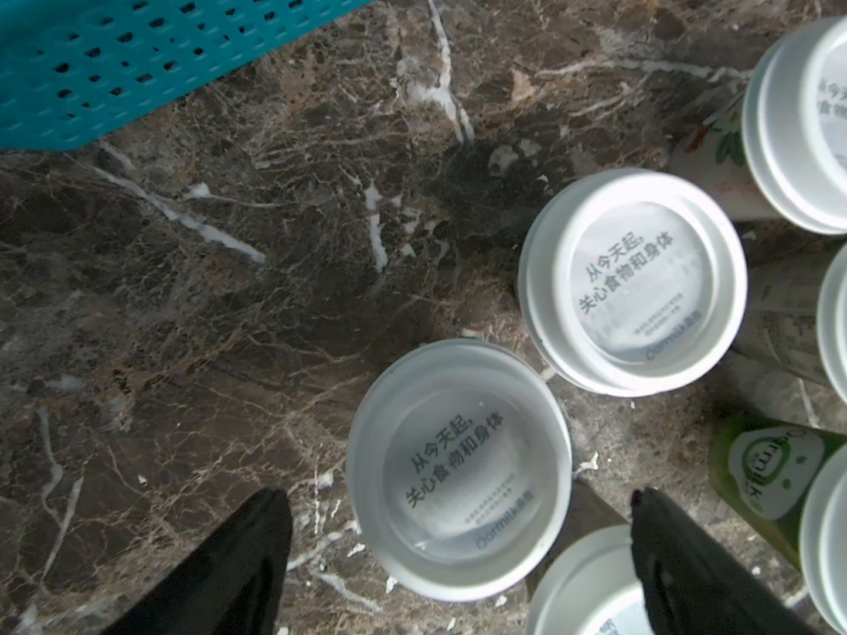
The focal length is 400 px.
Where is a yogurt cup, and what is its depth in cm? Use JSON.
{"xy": [459, 446], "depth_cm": 11.6}
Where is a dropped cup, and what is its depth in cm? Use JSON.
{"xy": [842, 140], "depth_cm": 14.1}
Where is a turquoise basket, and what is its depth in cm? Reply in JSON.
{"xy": [61, 36], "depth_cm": 10.9}
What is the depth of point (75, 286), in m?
0.178
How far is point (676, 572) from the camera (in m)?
0.076
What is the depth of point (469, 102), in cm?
19.6
